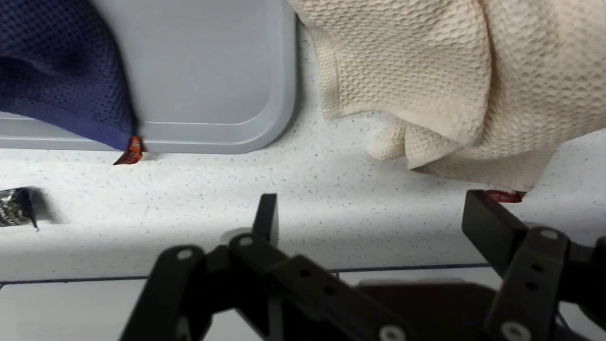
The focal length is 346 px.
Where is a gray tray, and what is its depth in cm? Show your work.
Pixel: (204, 61)
Opposite edges: (128, 76), (295, 76)
Size in pixels = 295 - 128 = 167 px
True size ≈ 13.1 cm
Distance from the camera = focal length × true size / size in pixels = 346 × 13.1 / 167 = 27.1 cm
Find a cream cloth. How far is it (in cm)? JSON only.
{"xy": [427, 71], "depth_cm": 22.3}
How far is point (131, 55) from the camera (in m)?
0.258
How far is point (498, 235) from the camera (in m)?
0.129
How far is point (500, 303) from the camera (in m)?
0.077
